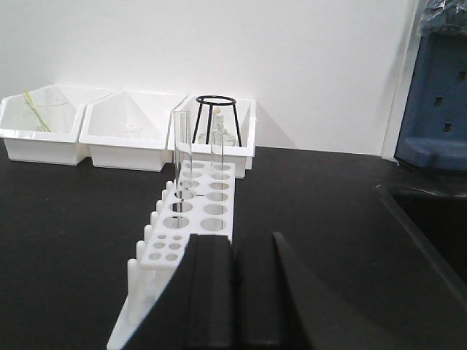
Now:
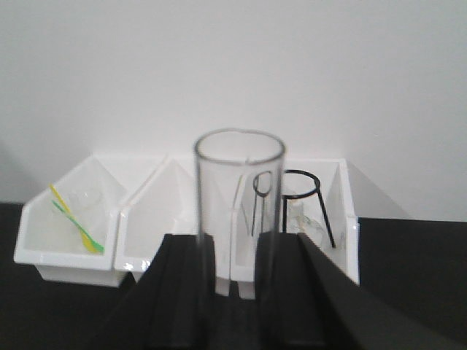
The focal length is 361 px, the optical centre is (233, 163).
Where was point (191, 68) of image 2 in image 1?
[147, 18]
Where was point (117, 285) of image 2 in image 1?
[75, 163]
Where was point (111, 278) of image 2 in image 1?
[72, 157]
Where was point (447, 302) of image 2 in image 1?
[309, 179]
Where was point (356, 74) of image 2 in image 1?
[264, 36]
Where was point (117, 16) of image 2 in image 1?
out of view
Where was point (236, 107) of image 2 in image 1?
[179, 52]
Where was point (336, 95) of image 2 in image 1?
[251, 50]
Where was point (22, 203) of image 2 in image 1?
out of view
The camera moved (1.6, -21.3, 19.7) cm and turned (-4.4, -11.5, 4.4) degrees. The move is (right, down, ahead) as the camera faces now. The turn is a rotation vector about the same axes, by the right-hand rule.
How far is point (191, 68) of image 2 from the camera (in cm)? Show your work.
Match in image 1: (147, 18)
Lens distortion: small
Corrected for the turn = (147, 18) rotated by (4.4, 11.5, -4.4) degrees = (208, -6)
Shift in y = -6 − 68 = -74 px
Pixels from centre = -6 − 163 = -169 px
Depth = (focal length × move down − pixels from centre × move ahead) ÷ shift = (361 × (-21.3) − (-169) × 19.7) ÷ (-74) = (-7689.3 − (-3329.3)) ÷ (-74) = -4360 ÷ (-74) = 58.9 cm
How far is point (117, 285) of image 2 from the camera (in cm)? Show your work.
Match in image 1: (75, 163)
Lens distortion: small
Corrected for the turn = (75, 163) rotated by (4.4, 11.5, -4.4) degrees = (155, 145)
Shift in y = 145 − 285 = -140 px
Pixels from centre = 145 − 163 = -18 px
Depth = (focal length × move down − pixels from centre × move ahead) ÷ shift = (361 × (-21.3) − (-18) × 19.7) ÷ (-140) = (-7689.3 − (-354.6)) ÷ (-140) = -7334.7 ÷ (-140) = 52.4 cm
